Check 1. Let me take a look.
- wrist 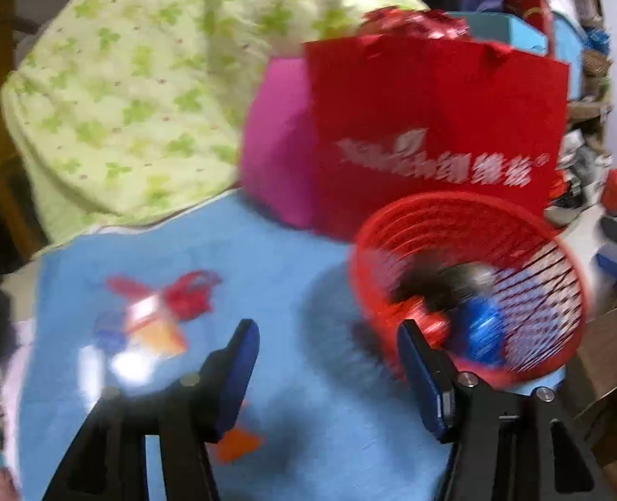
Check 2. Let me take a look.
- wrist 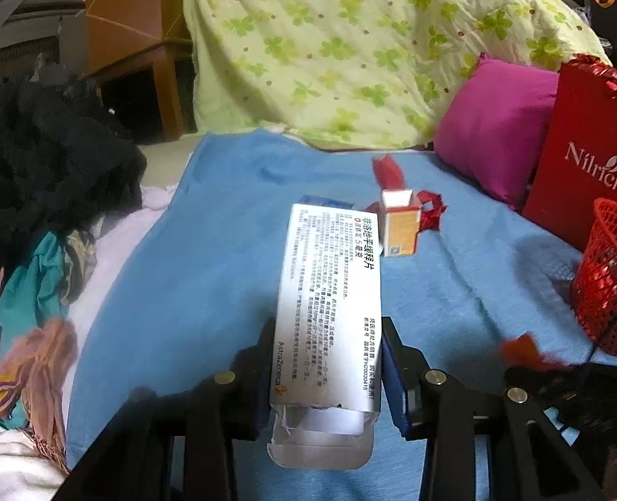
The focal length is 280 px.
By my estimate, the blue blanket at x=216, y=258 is 16 inches from the camera.
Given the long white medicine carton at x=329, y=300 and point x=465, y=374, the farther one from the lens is point x=465, y=374.
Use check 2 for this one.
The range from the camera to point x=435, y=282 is 13 inches.
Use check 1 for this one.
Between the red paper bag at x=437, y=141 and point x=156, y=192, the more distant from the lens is point x=156, y=192.
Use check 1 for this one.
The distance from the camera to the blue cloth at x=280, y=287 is 17 inches.
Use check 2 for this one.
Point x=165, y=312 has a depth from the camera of 13 inches.
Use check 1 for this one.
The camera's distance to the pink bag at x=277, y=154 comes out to 19 inches.
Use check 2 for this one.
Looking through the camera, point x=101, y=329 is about 12 inches away.
